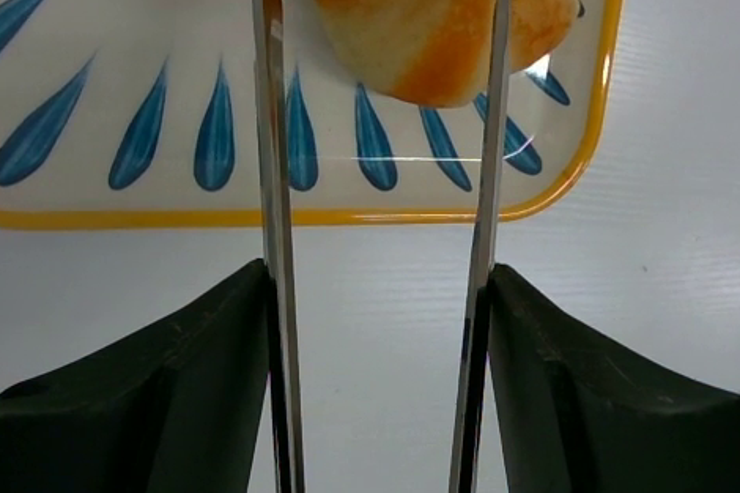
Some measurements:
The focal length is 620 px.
Looking at the image, how far left or right of the fingertips is the plate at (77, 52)? [cm] Answer: 10.6 cm left
